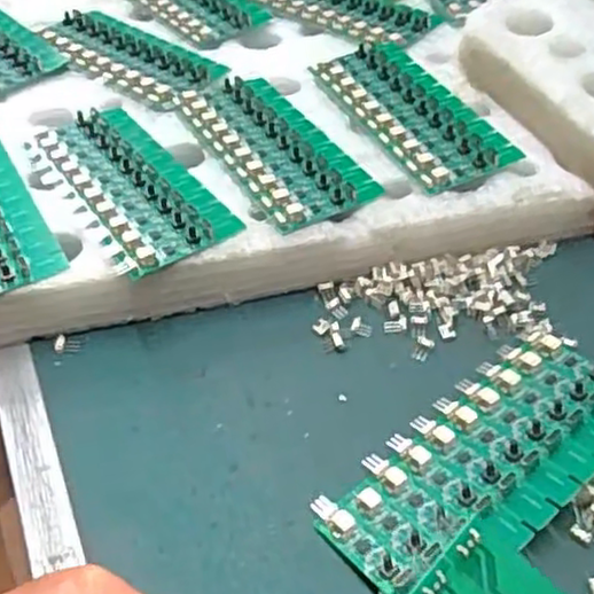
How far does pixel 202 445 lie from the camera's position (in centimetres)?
33.9

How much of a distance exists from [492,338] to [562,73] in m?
0.158

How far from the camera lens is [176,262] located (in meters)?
0.369

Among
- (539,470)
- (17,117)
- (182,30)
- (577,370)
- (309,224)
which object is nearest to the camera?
(539,470)

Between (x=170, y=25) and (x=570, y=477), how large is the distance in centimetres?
40.0

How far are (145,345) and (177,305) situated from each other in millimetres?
25

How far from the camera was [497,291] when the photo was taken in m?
0.391

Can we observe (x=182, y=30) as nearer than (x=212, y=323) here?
No

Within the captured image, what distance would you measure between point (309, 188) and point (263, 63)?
14.9 cm

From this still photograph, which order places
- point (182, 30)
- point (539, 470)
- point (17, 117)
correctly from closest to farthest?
point (539, 470) → point (17, 117) → point (182, 30)

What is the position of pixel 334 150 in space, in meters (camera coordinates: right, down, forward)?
(0.021, -0.081, 0.430)

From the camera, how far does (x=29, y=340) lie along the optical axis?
1.247 feet

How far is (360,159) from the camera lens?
1.390 feet

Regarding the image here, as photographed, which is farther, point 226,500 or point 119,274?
point 119,274

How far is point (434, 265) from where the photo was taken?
15.80 inches

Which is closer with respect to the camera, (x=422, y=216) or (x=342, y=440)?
(x=342, y=440)

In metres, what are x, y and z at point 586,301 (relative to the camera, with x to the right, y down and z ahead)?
(0.144, 0.002, 0.390)

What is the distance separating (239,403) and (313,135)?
0.553ft

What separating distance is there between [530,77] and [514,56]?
2.1cm

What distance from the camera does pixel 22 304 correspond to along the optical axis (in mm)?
365

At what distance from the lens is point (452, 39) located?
1.684 ft

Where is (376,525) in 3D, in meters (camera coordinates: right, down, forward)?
(0.031, 0.087, 0.303)

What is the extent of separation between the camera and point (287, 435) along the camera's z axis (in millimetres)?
342
